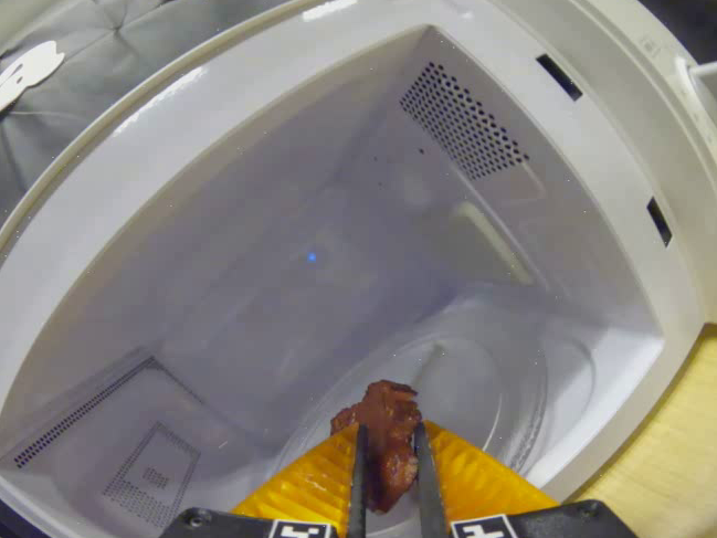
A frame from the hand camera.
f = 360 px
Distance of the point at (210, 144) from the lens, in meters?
0.081 m.

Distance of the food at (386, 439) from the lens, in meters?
0.121 m.

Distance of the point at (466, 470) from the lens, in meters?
0.093 m.

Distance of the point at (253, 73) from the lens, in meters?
0.080 m.

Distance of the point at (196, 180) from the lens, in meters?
0.093 m.

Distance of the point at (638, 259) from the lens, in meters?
0.111 m.

